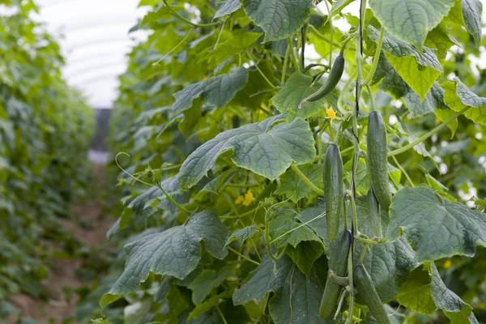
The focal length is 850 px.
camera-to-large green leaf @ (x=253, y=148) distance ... 1.38 m
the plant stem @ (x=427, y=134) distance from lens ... 1.45 m
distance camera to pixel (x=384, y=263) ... 1.37 m
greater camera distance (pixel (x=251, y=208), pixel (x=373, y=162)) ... Pixel (x=251, y=208)
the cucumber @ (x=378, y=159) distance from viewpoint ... 1.26 m
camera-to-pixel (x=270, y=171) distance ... 1.33 m
